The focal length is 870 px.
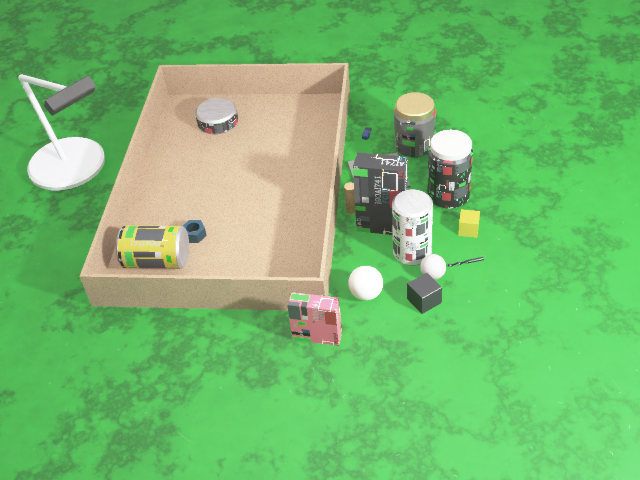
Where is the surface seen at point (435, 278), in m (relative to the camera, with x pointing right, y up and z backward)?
(0.191, -0.064, -1.433)

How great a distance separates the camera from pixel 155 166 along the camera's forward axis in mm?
1708

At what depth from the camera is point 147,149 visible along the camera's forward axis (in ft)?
5.696

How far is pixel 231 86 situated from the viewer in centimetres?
184.4

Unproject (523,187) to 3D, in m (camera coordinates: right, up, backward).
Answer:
(0.374, 0.097, -1.593)

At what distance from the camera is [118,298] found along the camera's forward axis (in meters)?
1.445

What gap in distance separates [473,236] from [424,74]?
0.498 metres

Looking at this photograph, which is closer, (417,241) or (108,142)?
(417,241)

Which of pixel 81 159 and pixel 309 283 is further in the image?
pixel 81 159

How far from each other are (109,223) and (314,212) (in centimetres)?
36.6

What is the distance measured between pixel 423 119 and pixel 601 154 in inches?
13.71

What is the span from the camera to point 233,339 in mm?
1394

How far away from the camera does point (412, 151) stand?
65.24 inches

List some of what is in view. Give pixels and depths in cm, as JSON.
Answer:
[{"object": "box", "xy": [315, 318], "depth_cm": 133.1}]

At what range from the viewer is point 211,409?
4.274ft

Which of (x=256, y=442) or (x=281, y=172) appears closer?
(x=256, y=442)

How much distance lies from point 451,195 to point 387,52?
1.729ft

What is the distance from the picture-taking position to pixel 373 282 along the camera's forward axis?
139.4 centimetres
